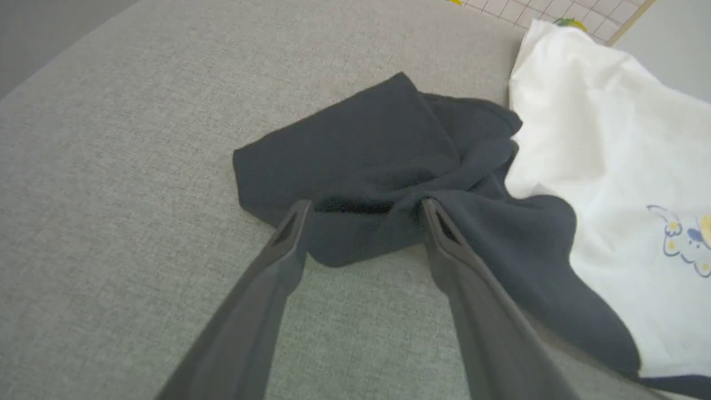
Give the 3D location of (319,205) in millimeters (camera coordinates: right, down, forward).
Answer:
(-21, 3, 160)

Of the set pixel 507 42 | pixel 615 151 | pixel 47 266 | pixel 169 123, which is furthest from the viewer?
pixel 507 42

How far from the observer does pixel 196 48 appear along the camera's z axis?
213 millimetres

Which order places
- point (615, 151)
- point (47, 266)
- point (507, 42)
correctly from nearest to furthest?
point (47, 266) → point (615, 151) → point (507, 42)

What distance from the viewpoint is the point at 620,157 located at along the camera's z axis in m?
0.203

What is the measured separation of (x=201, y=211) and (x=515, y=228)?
0.172 meters

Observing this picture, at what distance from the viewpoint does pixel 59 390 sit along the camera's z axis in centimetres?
11.1

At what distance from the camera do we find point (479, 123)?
0.641 ft

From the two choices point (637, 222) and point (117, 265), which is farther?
point (637, 222)

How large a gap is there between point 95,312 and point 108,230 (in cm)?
4.1

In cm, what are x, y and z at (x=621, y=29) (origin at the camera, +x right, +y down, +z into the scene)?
(69.3, -44.3, 66.2)

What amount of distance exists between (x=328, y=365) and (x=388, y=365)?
0.030 metres

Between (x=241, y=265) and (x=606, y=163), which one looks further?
(x=606, y=163)

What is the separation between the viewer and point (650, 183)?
0.661 feet

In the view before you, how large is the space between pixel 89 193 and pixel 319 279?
13.8cm

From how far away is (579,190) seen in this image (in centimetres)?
18.2

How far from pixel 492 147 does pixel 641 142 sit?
0.151 metres

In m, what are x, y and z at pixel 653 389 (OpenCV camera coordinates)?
(0.175, 0.112, 0.152)

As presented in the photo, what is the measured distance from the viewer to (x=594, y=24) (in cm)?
67.4

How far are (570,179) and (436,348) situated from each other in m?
0.148

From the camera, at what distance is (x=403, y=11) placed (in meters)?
0.283

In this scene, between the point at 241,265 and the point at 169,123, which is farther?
the point at 169,123

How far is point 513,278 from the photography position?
0.142 metres
